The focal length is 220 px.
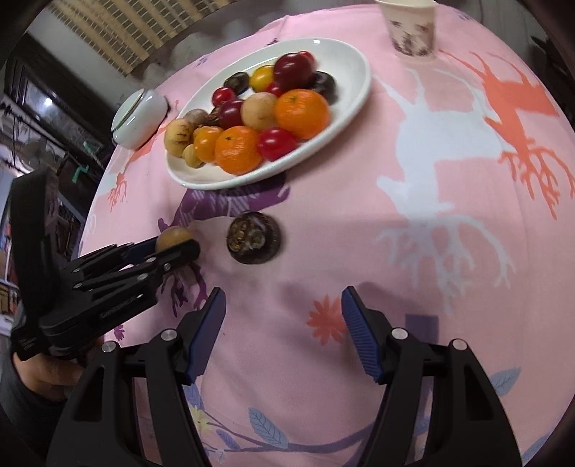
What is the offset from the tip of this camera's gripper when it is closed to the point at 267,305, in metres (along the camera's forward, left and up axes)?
(0.029, 0.014, -0.016)

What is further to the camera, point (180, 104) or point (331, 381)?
point (180, 104)

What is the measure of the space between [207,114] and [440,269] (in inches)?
11.60

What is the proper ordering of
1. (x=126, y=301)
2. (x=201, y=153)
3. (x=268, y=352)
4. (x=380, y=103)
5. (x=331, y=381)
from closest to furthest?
(x=126, y=301)
(x=331, y=381)
(x=268, y=352)
(x=380, y=103)
(x=201, y=153)

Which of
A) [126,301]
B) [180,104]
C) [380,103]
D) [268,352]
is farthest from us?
[180,104]

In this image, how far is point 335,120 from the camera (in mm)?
176

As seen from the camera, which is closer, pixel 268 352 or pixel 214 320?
pixel 214 320

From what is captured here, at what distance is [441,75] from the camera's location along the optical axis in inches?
5.64

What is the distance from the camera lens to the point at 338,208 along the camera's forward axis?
0.159 metres

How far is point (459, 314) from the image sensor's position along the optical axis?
0.101 metres

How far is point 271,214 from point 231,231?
0.116 ft

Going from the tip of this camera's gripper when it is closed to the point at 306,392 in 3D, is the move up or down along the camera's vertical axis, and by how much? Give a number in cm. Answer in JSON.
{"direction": "down", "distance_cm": 7.4}

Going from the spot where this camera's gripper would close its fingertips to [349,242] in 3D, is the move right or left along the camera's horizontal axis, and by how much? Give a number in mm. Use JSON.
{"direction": "right", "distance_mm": 44}

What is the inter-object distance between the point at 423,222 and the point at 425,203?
1.4 cm

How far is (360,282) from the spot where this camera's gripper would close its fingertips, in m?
0.049

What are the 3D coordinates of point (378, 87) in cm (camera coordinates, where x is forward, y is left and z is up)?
(17.5, -9.6, 15.2)

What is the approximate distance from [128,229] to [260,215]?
24.7 centimetres

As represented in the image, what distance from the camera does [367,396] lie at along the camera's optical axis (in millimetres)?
109

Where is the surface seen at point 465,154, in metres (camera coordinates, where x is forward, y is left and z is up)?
(0.121, -0.142, 0.063)

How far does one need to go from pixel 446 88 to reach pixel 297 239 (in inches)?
8.47

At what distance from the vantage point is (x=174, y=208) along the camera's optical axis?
9.39 inches

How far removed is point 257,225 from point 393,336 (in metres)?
0.117

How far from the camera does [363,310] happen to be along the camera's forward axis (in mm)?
93

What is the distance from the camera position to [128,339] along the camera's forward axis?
0.703ft

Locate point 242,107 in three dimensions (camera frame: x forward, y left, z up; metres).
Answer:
(0.180, 0.040, 0.119)

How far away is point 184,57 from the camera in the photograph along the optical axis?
2.342 ft

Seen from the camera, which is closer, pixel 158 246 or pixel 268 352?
pixel 268 352
